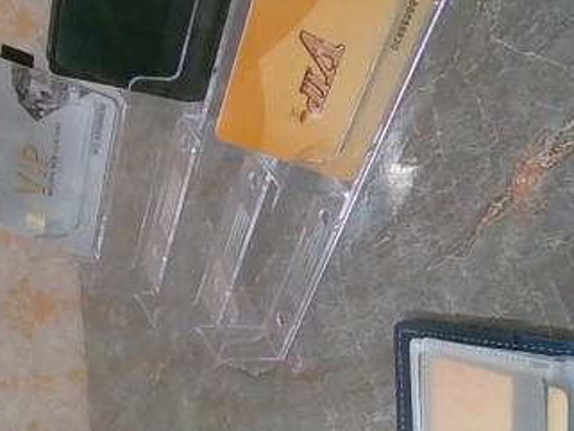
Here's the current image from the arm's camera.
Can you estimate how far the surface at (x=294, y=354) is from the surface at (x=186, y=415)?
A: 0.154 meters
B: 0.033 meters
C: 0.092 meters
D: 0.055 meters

A

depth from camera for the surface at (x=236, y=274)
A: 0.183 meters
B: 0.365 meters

B

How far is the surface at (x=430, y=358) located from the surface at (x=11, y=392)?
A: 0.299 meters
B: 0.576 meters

B

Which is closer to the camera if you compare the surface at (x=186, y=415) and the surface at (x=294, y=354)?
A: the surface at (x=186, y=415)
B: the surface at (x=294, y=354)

B

